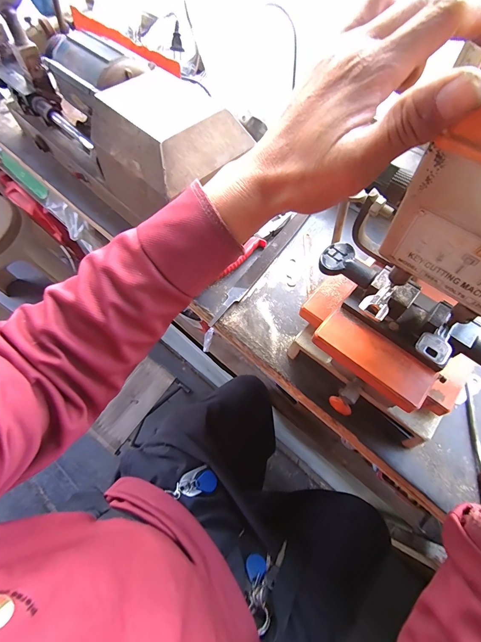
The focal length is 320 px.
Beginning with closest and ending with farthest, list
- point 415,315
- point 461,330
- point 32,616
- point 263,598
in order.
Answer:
point 32,616
point 461,330
point 415,315
point 263,598

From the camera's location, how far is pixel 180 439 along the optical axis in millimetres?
539

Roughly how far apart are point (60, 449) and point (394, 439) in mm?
310

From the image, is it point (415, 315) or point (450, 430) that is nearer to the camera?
point (415, 315)

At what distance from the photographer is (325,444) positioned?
69.3 cm

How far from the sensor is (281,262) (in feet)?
1.389

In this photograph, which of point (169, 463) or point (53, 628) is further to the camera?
point (169, 463)

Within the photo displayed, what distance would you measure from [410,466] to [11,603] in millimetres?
326

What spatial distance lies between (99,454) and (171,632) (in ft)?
2.958

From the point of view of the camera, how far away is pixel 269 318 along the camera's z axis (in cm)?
38.9

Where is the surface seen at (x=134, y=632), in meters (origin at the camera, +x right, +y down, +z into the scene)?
(-0.073, 0.214, 0.226)

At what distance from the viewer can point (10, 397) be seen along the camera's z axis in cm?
21.4

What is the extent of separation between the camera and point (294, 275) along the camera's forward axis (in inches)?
16.42

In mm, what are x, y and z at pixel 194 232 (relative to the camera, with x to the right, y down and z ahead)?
(-31, -60, 210)

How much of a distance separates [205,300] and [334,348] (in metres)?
0.181

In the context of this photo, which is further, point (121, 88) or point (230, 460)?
point (230, 460)

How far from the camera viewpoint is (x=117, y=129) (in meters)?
0.331

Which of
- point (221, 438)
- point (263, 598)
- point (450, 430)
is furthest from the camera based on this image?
point (221, 438)

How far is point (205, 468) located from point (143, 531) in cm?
17.5

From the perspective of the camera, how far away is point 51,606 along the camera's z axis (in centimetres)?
20.1

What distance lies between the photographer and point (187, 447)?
531mm

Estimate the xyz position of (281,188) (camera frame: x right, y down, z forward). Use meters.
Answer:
(0.025, -0.083, 0.194)

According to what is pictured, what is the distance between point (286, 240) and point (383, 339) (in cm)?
20.8
